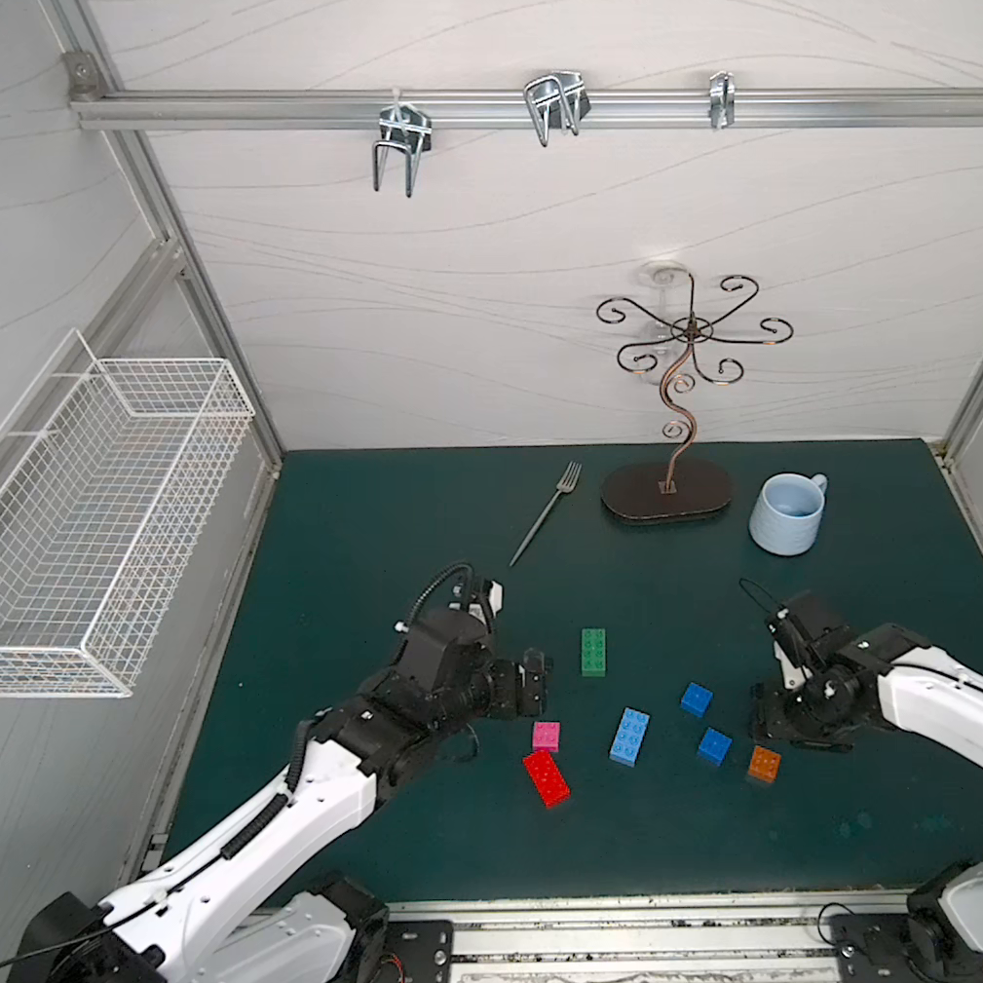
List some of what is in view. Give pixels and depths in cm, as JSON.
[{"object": "blue square lego brick", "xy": [697, 699], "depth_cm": 92.6}, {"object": "silver metal fork", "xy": [570, 477], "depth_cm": 119.3}, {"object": "brown metal mug tree", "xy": [652, 491], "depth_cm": 116.8}, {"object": "small metal hook", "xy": [721, 110], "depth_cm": 79.7}, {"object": "green long lego brick", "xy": [592, 640], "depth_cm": 98.4}, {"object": "white wire basket", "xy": [51, 569], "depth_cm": 68.8}]
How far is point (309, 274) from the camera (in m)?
1.019
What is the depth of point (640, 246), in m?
0.993
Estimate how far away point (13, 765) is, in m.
0.690
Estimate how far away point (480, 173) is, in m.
0.886
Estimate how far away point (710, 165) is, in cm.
88.1
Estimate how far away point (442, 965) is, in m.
0.744
